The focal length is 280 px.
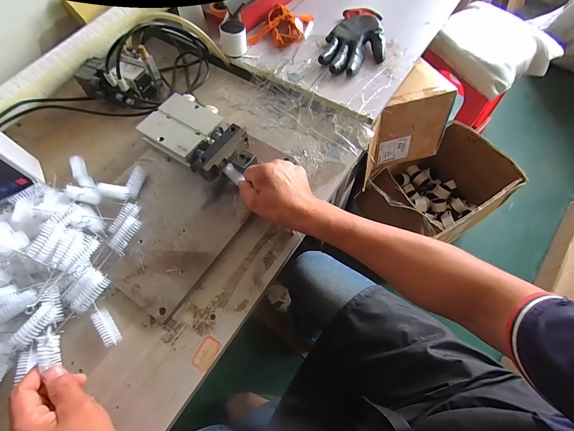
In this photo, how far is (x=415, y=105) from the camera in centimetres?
71.0

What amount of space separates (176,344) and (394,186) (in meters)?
0.762

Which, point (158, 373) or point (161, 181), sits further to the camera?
point (161, 181)

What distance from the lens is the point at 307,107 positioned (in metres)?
0.531

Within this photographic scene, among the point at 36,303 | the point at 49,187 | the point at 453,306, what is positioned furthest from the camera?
the point at 49,187

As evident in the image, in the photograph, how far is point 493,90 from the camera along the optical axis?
0.951m

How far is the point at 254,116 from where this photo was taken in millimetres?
538

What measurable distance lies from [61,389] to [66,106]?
19.53 inches

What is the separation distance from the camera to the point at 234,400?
33.62 inches

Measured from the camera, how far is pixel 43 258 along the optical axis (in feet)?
1.170

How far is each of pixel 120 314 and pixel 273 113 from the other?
1.372 ft

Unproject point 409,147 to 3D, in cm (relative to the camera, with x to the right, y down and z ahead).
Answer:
(36.2, -19.8, 82.4)

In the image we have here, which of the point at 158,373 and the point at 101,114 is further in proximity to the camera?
the point at 101,114

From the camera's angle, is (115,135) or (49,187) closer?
(49,187)

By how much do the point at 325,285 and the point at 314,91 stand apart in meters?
0.367

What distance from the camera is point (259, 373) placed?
1.006 meters

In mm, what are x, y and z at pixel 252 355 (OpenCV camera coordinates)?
(-128, 520, 1022)

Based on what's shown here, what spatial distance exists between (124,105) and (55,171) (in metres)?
0.172

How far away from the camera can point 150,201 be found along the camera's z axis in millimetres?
452

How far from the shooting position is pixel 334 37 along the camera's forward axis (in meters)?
0.581

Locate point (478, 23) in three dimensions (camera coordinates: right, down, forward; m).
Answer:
(0.724, -0.722, 1.065)

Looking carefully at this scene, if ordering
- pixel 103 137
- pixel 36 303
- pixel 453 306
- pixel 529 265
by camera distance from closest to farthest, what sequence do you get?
pixel 453 306 → pixel 36 303 → pixel 103 137 → pixel 529 265

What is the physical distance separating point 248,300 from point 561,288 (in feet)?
3.849
